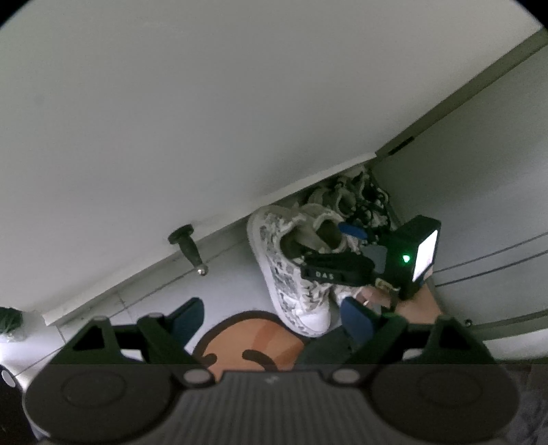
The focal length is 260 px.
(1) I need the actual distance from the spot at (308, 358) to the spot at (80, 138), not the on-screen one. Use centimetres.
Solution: roughly 51 centimetres
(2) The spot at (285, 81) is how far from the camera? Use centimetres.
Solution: roughly 16 centimetres
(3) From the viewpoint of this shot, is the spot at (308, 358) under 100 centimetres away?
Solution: yes
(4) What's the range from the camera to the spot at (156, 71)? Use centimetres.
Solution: roughly 9 centimetres
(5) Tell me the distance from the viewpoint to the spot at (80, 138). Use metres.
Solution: roughly 0.10 metres
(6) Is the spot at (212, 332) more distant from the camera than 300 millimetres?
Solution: yes
